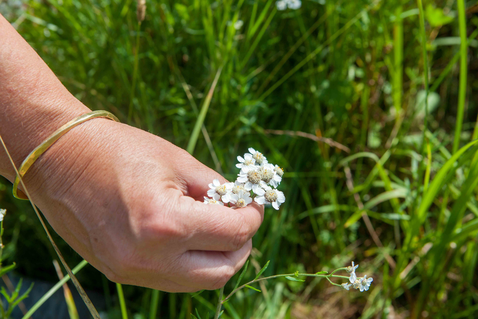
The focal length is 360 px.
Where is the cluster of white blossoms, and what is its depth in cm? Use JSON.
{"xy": [249, 182], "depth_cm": 18.8}
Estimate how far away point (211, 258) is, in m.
0.173
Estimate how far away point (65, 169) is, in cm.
17.2
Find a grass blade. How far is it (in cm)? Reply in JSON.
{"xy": [202, 114], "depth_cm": 27.3}
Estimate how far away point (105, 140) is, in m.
0.177
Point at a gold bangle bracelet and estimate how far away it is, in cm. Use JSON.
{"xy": [50, 143], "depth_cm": 17.5}
